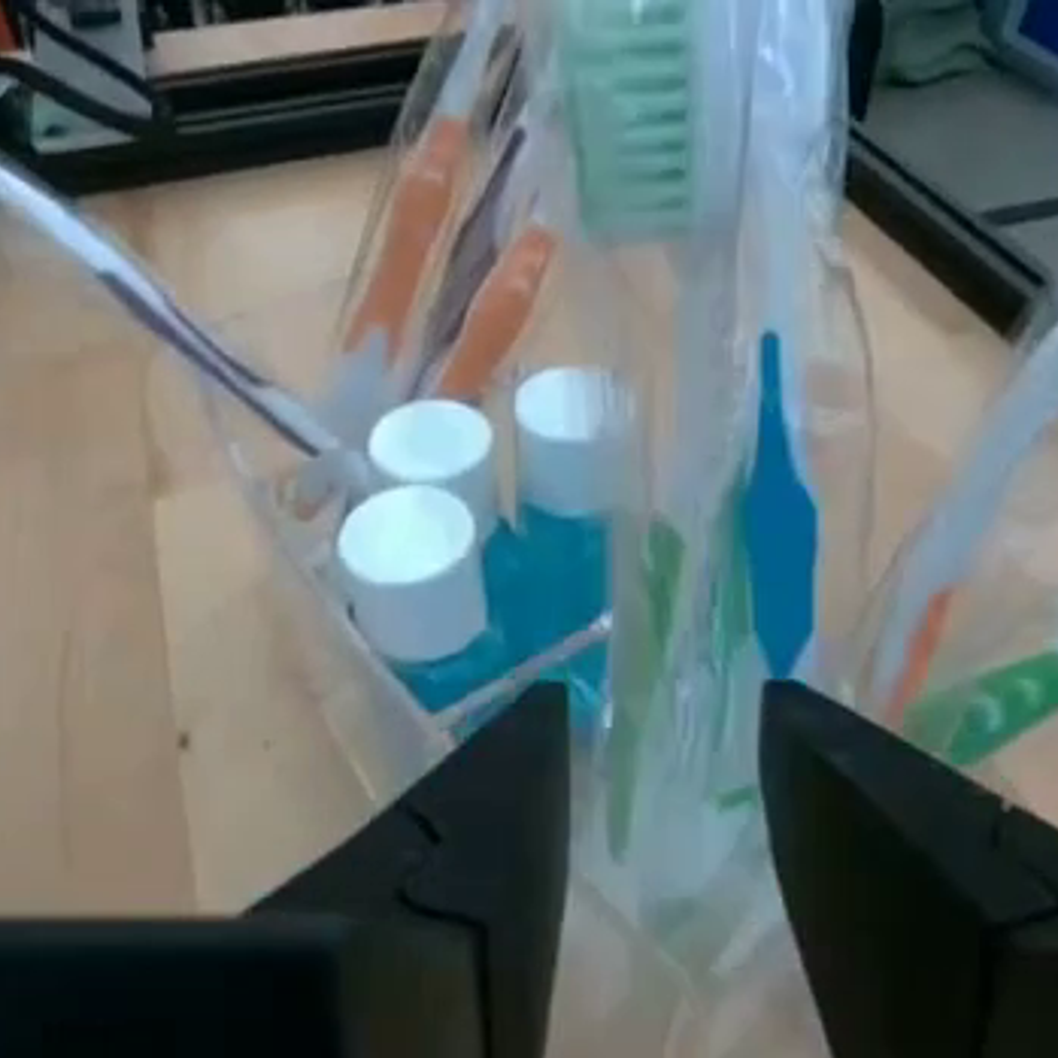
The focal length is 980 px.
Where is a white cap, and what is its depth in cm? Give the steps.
Location: (404, 544)
Edge pixels: (398, 490), (423, 661)
Size in pixels = √((423 − 398)² + (661 − 490)²) = 173 px
Actual size ≈ 2.9 cm
Depth = focal length × actual size ÷ size in pixels = 980 × 2.9 ÷ 173 = 16.4 cm
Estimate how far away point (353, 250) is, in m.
0.399
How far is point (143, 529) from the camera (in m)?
0.293
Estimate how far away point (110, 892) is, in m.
0.216
